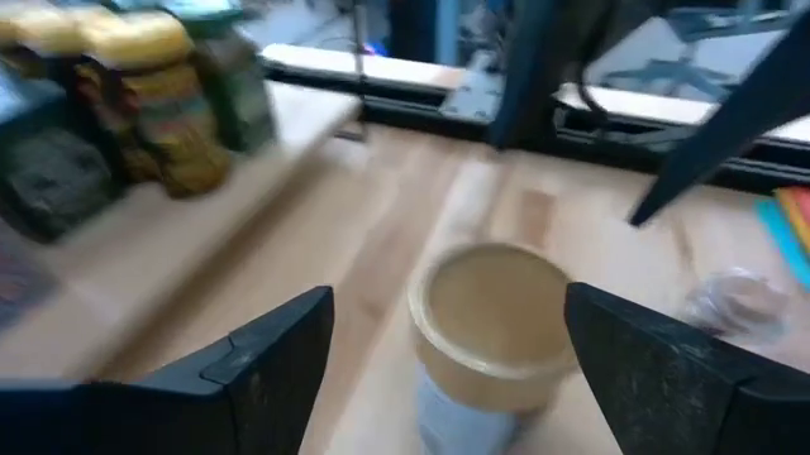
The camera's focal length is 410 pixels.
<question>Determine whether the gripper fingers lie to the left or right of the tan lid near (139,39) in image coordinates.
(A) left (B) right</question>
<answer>(B) right</answer>
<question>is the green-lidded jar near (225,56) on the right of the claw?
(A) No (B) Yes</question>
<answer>(A) No</answer>
